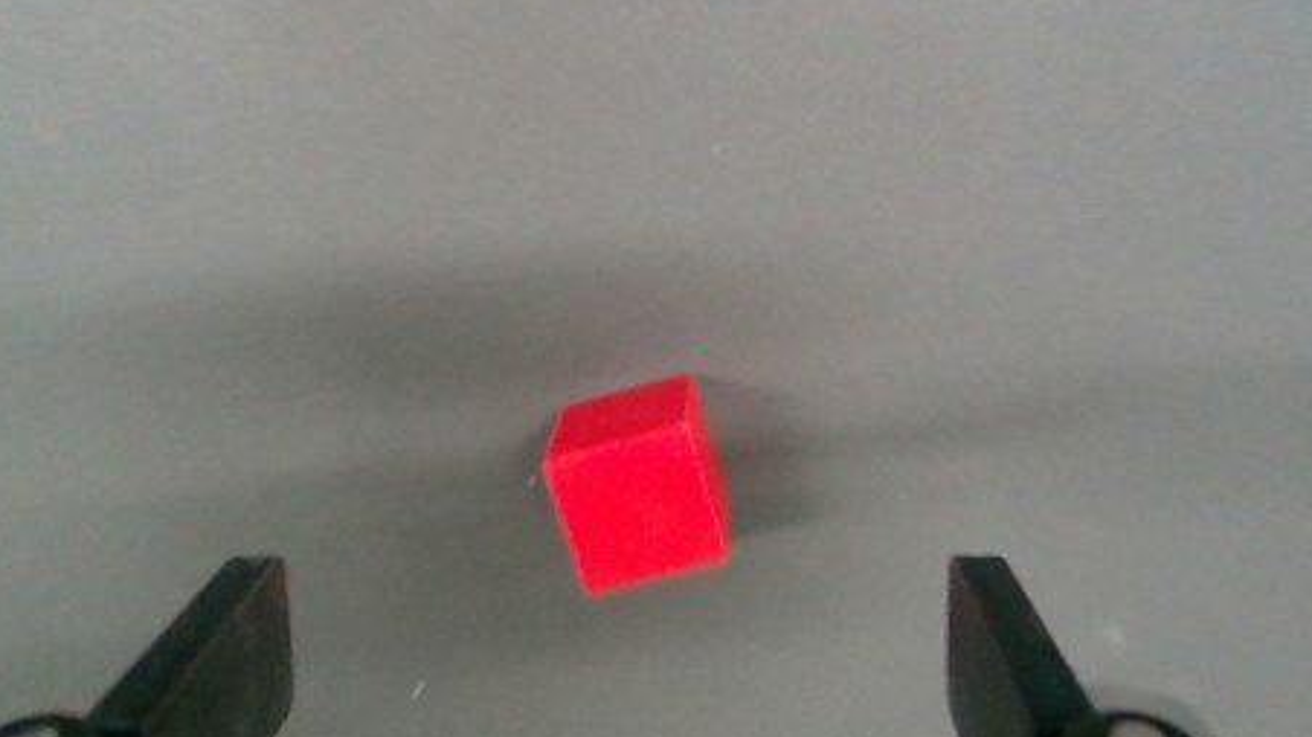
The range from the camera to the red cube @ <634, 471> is 24.9 cm.
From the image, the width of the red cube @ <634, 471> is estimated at 3.7 cm.
